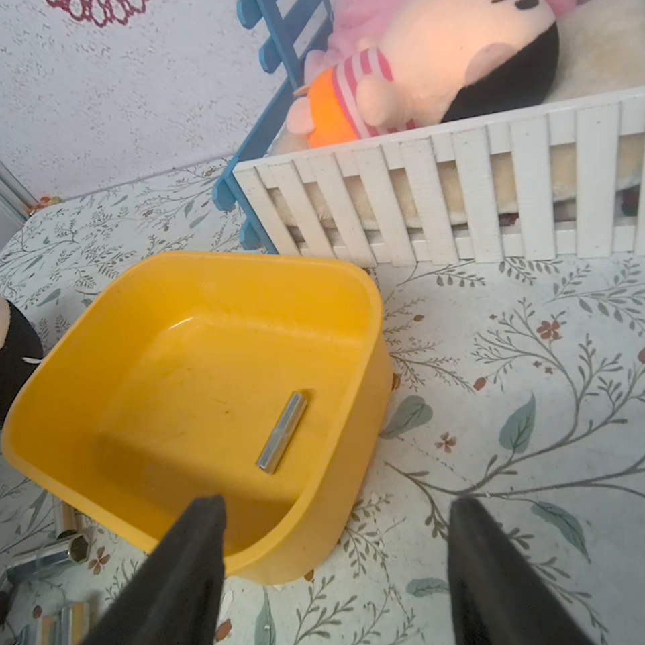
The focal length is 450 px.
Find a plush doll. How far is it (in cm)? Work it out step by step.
Pixel: (461, 60)
Endpoints: (316, 76), (556, 29)
Apparent span = sqrt((556 - 316)^2 + (76 - 29)^2) = 245 px
Physical span: about 15.7 cm
Depth = focal length * physical span / apparent span = 450 * 15.7 / 245 = 28.8 cm
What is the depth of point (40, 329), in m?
0.492
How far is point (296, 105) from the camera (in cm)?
32.7
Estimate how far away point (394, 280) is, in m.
0.338
